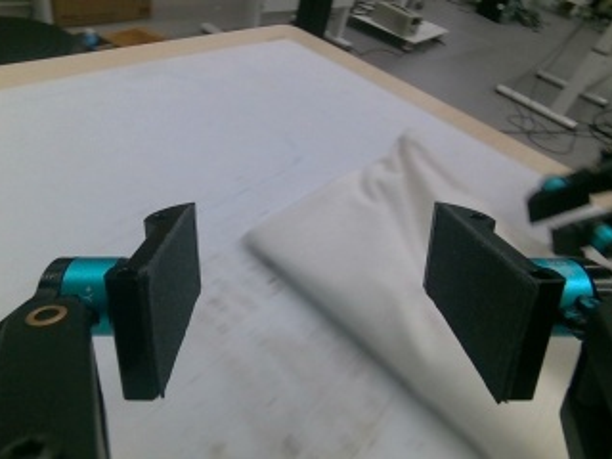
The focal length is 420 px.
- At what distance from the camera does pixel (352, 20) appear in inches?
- Approximately 118.1 in.
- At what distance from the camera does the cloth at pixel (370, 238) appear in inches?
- Approximately 11.4 in.
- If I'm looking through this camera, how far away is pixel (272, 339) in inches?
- Approximately 8.5 in.
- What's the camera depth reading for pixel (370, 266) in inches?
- Approximately 10.6 in.
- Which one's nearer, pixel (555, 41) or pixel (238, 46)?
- Pixel (238, 46).
